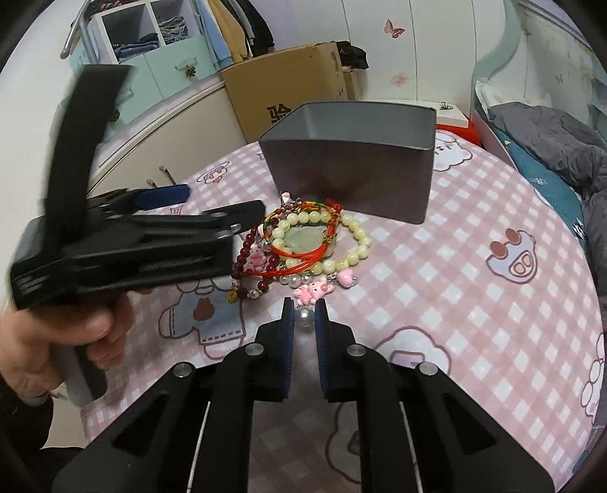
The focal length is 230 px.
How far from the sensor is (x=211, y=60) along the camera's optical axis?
0.787 m

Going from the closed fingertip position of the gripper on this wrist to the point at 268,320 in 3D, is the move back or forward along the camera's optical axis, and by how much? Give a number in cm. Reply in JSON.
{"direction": "forward", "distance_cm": 2.3}

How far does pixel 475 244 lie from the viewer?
0.146 meters

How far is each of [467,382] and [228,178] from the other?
0.322 meters

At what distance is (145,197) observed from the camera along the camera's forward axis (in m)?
0.157

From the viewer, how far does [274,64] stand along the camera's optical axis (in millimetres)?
670

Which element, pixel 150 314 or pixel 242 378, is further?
pixel 150 314

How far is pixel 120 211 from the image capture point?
0.128 m

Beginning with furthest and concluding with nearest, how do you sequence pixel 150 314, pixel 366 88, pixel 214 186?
pixel 366 88
pixel 214 186
pixel 150 314

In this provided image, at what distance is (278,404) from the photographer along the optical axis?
0.114 metres

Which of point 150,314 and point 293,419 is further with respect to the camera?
point 150,314

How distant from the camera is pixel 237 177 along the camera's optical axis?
0.284 m

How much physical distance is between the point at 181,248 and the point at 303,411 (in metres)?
0.107

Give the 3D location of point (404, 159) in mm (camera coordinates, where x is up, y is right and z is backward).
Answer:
(57, 66, -135)

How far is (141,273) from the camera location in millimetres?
85

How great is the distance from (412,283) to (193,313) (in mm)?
165

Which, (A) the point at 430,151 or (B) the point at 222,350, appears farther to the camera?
(B) the point at 222,350

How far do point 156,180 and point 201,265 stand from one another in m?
0.737

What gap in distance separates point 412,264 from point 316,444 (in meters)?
0.132

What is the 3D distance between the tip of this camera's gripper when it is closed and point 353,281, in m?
0.042

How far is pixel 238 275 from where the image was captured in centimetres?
18.0

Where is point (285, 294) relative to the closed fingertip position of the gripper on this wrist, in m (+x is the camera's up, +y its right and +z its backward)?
(0.003, -0.013, -0.033)

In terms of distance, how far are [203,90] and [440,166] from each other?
1.020 meters

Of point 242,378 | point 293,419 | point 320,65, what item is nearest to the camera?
point 242,378

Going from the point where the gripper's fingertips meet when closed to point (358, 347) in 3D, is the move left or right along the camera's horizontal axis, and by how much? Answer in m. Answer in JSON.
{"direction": "right", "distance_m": 0.019}

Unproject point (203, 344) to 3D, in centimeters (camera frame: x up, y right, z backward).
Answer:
(-7.1, -7.2, -14.9)

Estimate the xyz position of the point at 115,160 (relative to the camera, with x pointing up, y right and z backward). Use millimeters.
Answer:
(252, -547, -486)
